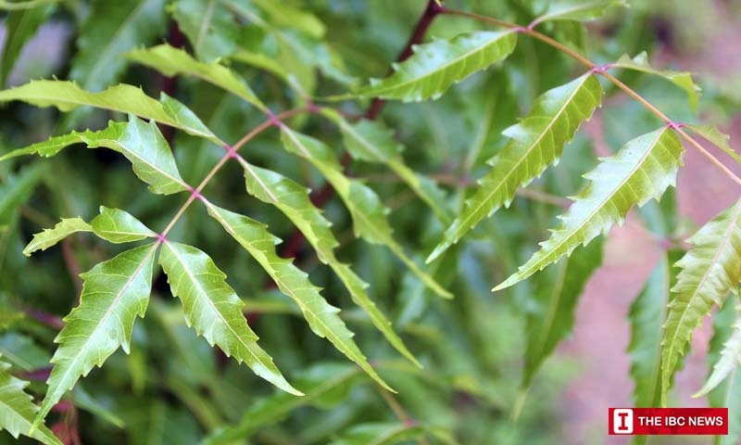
Prompt: Find the distance between the spot at pixel (581, 106) and the camera.
Response: About 260 mm from the camera.

Prompt: When you look at this picture and think about how far things are from the camera, which would you say is nearer, the out-of-focus leaf at (527, 152) or the spot at pixel (357, 145)?
Response: The out-of-focus leaf at (527, 152) is closest.

Prompt: Looking at this photo, what's the depth of the spot at pixel (94, 48)?
Response: Depth: 312 mm.

Prompt: Give me the range from the camera to the spot at pixel (699, 263).
Response: The depth is 248 mm.

Prompt: Give the 3D distance separating the out-of-focus leaf at (527, 152) and the spot at pixel (357, 145).
Response: 65 mm or so.

